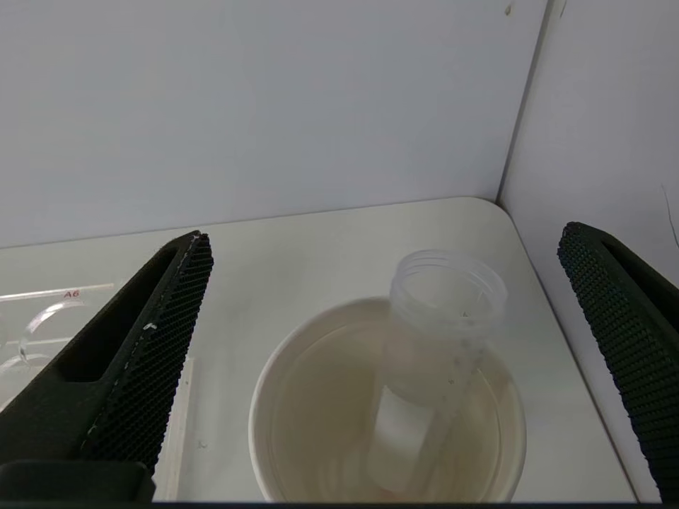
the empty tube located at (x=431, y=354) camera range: 144 millimetres
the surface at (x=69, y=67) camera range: 221 millimetres
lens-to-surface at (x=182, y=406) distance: 230 millimetres
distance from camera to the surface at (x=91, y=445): 67 millimetres
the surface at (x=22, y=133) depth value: 246 millimetres
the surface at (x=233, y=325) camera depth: 261 millimetres
